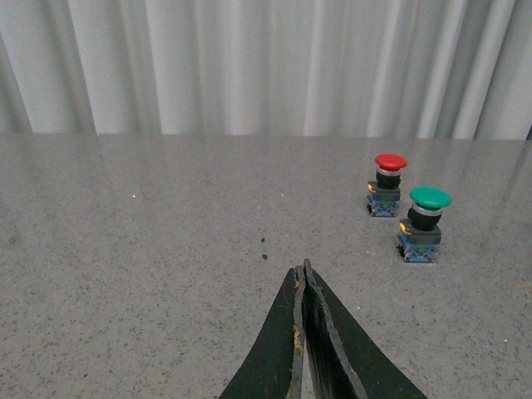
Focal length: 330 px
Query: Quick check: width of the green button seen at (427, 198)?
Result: Probably around 1.4 inches.
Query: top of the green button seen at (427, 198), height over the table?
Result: Its top is 2.9 inches up.
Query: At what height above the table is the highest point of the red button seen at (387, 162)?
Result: It reaches 3.0 inches.
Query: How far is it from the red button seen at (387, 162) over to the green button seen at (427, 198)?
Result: Roughly 3.6 inches in a straight line.
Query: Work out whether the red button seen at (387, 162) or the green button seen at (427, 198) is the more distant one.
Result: That's the red button.
